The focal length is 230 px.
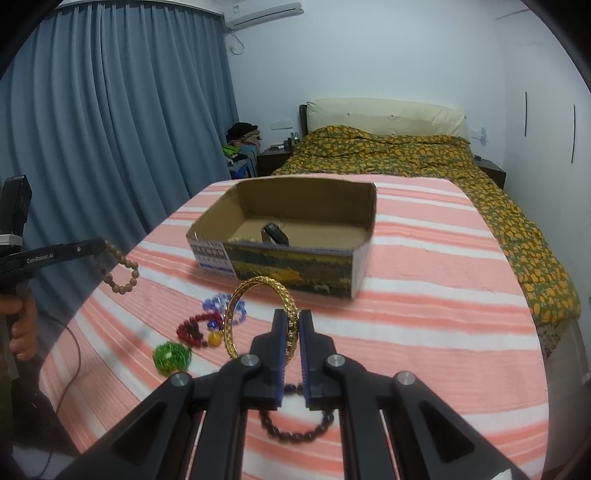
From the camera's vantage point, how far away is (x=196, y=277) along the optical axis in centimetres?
38.8

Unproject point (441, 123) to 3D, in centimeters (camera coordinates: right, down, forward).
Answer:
(144.1, -126.0, 153.5)

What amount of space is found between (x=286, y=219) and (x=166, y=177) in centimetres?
146.6

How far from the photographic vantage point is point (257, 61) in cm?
180.9

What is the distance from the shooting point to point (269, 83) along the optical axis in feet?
6.44

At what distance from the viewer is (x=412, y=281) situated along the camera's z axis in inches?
11.94

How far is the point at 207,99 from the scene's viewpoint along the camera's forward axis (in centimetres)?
176.8

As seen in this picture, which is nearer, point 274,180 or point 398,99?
point 274,180

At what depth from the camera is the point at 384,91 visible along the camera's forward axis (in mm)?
1654

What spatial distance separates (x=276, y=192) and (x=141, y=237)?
4.413 feet

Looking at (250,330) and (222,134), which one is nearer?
(250,330)

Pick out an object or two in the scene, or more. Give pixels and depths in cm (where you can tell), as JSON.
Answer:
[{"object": "dark red beaded bracelet", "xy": [192, 329]}, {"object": "bed", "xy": [406, 155], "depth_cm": 159.8}, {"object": "gold bangle", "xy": [259, 314]}, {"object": "dark purple beaded bracelet", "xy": [296, 428]}, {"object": "blue crystal bracelet", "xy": [222, 305]}, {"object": "green sparkly bracelet", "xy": [172, 356]}]

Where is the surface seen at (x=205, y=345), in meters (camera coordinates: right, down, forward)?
(-0.114, 0.121, 0.273)

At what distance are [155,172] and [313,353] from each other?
176.2cm

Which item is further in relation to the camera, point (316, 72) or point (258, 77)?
point (258, 77)

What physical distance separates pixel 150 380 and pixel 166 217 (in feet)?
5.15

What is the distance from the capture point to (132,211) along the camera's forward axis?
1227 mm

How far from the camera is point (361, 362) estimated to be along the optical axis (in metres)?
0.23
